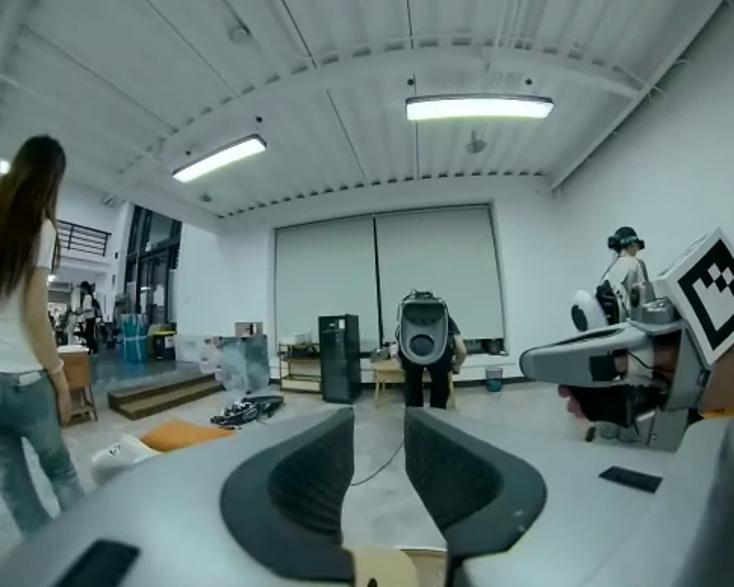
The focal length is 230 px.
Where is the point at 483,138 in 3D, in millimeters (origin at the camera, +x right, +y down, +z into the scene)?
(1346, -1836, 2204)

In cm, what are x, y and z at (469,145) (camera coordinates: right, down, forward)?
(100.8, -147.9, 192.8)

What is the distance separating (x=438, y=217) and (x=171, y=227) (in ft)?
21.03

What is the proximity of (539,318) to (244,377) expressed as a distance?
14.186ft

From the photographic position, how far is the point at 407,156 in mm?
2651

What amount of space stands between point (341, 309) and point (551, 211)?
3605mm

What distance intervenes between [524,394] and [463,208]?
2764 mm

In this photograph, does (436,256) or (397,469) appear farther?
(436,256)

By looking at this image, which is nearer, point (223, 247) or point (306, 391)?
point (306, 391)

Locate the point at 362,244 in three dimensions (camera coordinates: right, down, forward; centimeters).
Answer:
(-7.4, -78.1, 357.3)

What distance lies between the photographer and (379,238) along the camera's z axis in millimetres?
3511

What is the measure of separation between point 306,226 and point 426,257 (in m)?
2.08

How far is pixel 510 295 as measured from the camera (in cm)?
286.3

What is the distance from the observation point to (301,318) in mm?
3702

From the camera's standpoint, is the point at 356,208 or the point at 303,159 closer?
the point at 303,159

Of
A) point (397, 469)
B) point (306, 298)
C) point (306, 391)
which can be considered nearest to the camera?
point (397, 469)

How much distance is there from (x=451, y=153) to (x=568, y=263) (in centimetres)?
230.9

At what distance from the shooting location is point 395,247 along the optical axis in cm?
343.8

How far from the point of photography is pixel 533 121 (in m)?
1.79

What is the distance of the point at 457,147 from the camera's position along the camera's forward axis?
242.6cm

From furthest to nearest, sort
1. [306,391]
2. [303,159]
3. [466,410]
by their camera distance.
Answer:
[306,391], [303,159], [466,410]

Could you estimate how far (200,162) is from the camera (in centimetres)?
187.5

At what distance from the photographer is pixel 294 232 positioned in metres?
3.86
